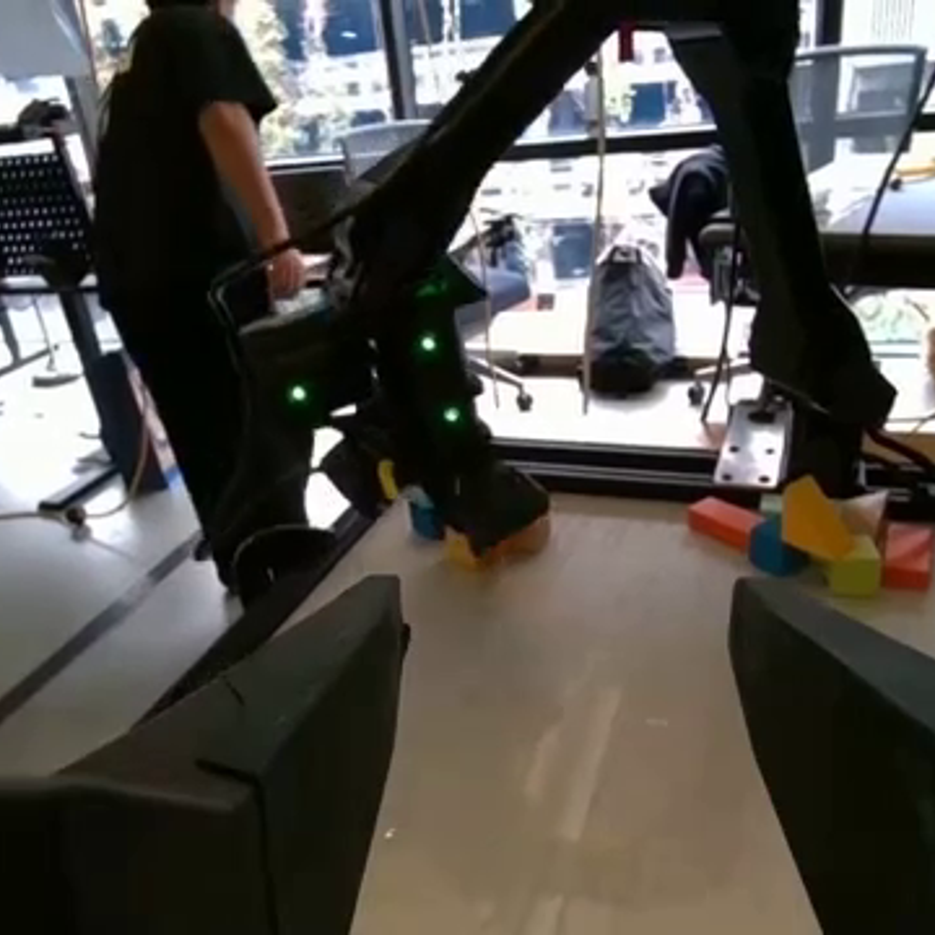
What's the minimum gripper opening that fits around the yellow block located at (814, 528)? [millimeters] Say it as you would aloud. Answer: fifty-eight millimetres
